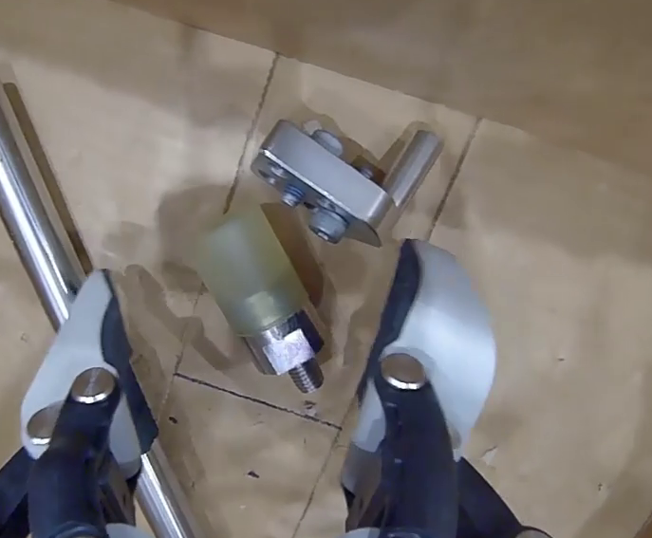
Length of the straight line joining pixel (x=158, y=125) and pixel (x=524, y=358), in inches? 5.3
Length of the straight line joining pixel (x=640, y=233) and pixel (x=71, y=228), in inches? 6.8
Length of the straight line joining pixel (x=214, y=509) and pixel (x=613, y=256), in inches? 6.2
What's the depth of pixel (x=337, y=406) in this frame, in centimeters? 15.3
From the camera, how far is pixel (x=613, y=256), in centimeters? 14.7
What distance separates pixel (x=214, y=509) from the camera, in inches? 6.3
